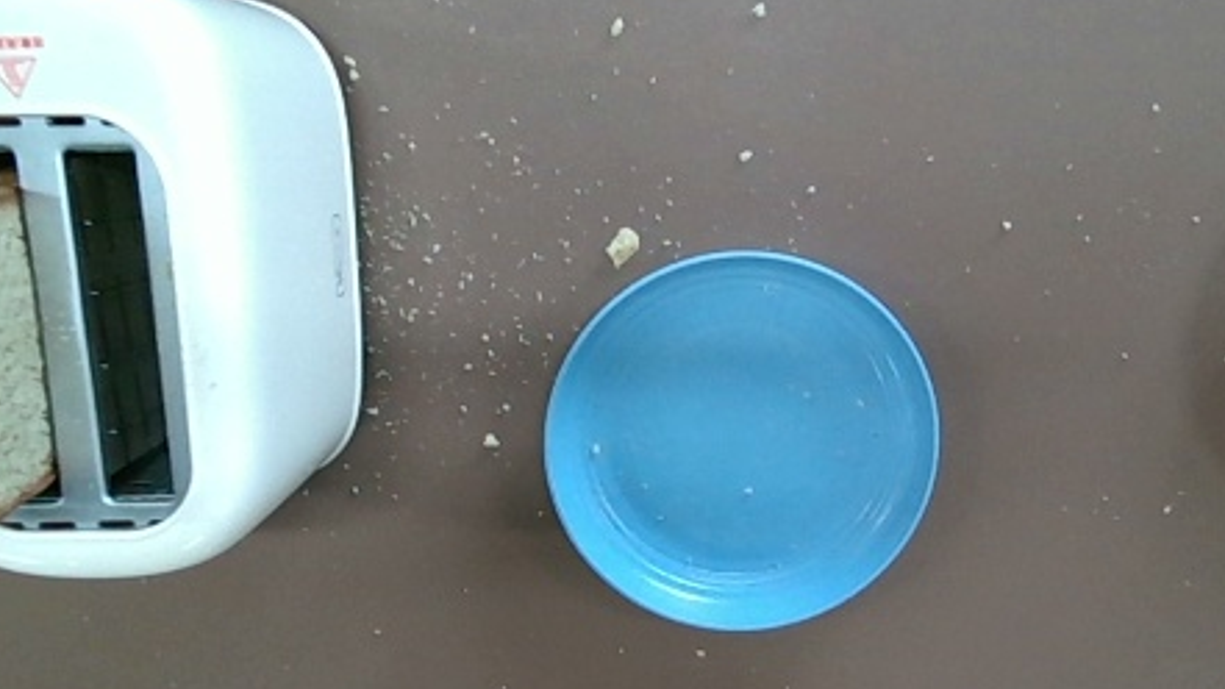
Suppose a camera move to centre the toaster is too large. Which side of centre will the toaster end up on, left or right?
right
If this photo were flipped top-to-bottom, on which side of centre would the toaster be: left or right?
left
